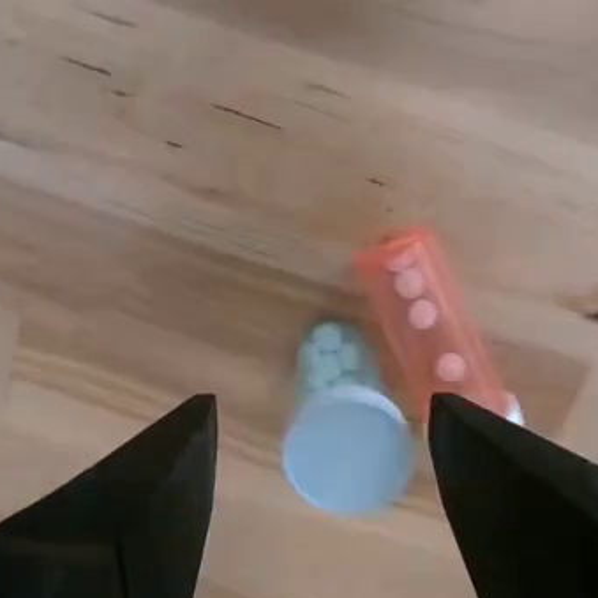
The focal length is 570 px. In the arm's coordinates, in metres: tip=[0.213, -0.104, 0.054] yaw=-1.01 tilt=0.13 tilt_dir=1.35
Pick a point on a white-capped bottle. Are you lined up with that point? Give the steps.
White-capped bottle: at (344, 433)
Going straight down, the gripper lands at: (333, 413)
Offset right in the picture ~ 0.002 m
Offset up in the picture ~ -0.002 m
Picture right, in the arm's axes = (cos(yaw), sin(yaw)) = (cos(-1.01), sin(-1.01)) = (0.532, -0.847)
Picture up, in the arm's axes = (-sin(yaw), cos(yaw)) = (0.847, 0.532)
Move = offset right * picture right + offset up * picture up = 0.002 * (0.532, -0.847) + (-0.002) * (0.847, 0.532) = (-0.001, -0.003) m
Goal = tip + move = (0.213, -0.104) + (-0.001, -0.003) = (0.212, -0.107) m
Length of the move = sqrt((-0.001)**2 + (-0.003)**2) = 0.003 m
Lined up (within 0.02 m)? 0.003 < 0.02, so yes
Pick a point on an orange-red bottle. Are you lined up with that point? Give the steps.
Orange-red bottle: at (429, 320)
Going straight down, the gripper lands at: (333, 413)
Offset right in the picture ~ 0.028 m
Offset up in the picture ~ 0.001 m
Picture right, in the arm's axes = (cos(yaw), sin(yaw)) = (cos(-1.01), sin(-1.01)) = (0.532, -0.847)
Picture up, in the arm's axes = (-sin(yaw), cos(yaw)) = (0.847, 0.532)
Move = offset right * picture right + offset up * picture up = 0.028 * (0.532, -0.847) + 0.001 * (0.847, 0.532) = (0.016, -0.023) m
Goal = tip + move = (0.213, -0.104) + (0.016, -0.023) = (0.229, -0.127) m
Length of the move = sqrt(0.016**2 + (-0.023)**2) = 0.028 m
Lined up (within 0.02 m)? 0.028 >= 0.02, so no
